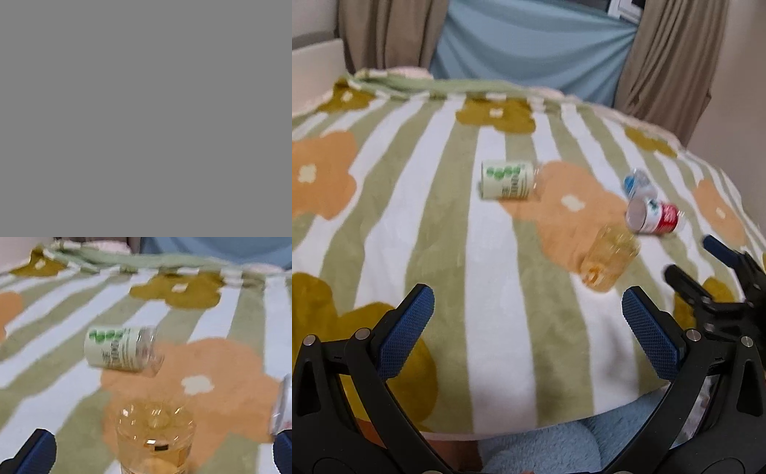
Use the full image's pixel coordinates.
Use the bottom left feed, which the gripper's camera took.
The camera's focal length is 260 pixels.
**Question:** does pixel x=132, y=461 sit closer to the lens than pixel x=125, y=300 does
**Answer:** Yes.

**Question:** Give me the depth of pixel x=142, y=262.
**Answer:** Depth: 832 millimeters.

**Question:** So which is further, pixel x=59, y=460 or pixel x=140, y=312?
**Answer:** It's pixel x=140, y=312.

